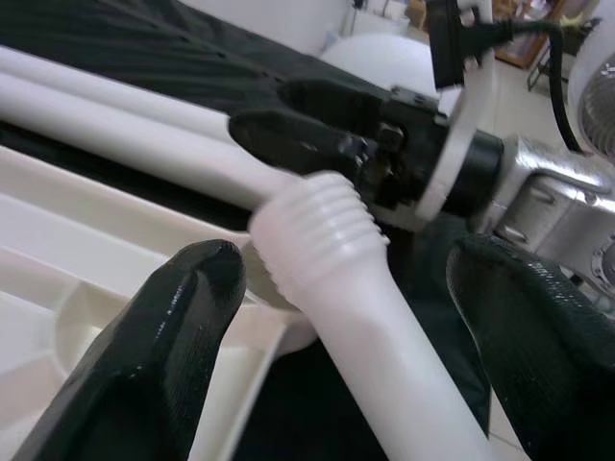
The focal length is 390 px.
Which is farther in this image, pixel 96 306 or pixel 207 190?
pixel 207 190

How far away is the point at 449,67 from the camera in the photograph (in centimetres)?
15.4

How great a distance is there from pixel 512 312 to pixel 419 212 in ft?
0.373

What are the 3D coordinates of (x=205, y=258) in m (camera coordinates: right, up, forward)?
(-0.023, -0.006, 0.084)

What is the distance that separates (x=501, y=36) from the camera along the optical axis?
0.483 ft

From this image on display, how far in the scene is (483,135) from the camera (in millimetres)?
183

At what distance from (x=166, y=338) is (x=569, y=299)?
67 mm

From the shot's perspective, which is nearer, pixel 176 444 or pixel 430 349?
pixel 176 444

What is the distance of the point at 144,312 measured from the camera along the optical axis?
0.210 feet

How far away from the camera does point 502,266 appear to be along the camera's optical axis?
0.259 ft

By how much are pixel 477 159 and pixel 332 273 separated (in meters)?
0.095

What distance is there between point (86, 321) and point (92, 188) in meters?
0.070

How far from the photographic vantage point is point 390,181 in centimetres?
18.0

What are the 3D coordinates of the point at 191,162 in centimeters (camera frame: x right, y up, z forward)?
(-6.9, 3.9, 22.4)

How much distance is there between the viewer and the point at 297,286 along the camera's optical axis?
0.139 m

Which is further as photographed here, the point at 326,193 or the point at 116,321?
the point at 326,193

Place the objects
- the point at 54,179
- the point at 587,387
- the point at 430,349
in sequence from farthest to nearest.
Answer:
the point at 54,179
the point at 430,349
the point at 587,387

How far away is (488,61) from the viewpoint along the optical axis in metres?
0.154

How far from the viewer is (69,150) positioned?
0.251 meters

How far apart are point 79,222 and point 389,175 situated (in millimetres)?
160

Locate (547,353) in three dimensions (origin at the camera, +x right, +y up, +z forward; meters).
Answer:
(0.039, -0.021, 0.065)

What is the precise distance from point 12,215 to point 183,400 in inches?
7.41

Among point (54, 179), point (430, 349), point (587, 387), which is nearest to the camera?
point (587, 387)
